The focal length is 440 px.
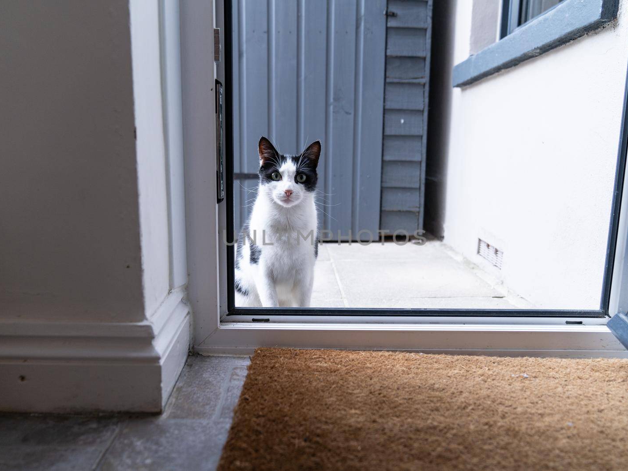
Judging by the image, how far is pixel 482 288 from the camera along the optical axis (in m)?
2.16

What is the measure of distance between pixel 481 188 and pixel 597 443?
6.42 ft

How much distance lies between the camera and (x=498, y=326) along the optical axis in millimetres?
1083

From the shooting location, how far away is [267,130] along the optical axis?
321cm

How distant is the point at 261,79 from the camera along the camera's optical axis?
10.2 feet

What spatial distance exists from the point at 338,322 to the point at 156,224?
0.50 meters

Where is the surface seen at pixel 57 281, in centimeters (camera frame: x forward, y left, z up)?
(80, 46, -8)

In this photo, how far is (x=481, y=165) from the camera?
2498mm

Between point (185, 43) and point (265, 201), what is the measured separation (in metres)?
0.77

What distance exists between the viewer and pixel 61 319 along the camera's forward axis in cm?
81

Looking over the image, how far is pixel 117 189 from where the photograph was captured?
30.2 inches

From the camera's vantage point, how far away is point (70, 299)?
2.64 ft

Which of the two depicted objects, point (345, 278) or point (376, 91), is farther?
point (376, 91)

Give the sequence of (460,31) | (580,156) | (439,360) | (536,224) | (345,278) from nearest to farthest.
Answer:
(439,360)
(580,156)
(536,224)
(345,278)
(460,31)

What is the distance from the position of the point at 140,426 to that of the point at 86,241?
0.34 meters

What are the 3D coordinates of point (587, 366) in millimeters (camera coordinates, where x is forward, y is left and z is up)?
(990, -616, -295)

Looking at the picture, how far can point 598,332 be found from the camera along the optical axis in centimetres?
106

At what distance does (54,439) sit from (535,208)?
1.83 meters

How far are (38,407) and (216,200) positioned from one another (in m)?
0.51

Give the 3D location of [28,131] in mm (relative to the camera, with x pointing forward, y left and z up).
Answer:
(753, 477, 174)

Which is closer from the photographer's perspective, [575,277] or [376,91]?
[575,277]

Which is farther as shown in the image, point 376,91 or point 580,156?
point 376,91

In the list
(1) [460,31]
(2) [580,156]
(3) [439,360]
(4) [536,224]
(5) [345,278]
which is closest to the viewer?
(3) [439,360]
